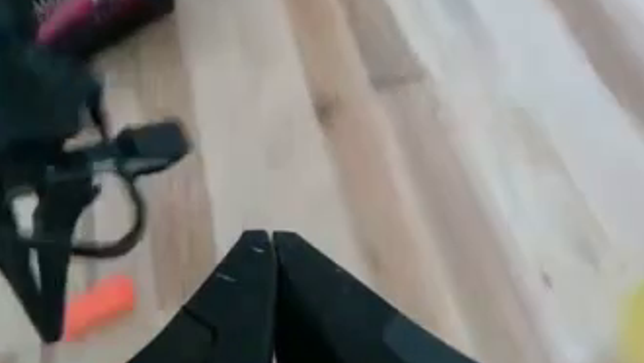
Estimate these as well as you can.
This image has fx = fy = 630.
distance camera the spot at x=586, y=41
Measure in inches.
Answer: About 17.5 inches from the camera.
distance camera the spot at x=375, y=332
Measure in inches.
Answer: About 2.8 inches from the camera.
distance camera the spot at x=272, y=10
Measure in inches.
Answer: About 20.6 inches from the camera.
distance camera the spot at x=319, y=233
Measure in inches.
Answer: About 16.3 inches from the camera.
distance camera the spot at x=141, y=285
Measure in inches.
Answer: About 16.4 inches from the camera.
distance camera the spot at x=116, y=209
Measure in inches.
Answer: About 17.8 inches from the camera.
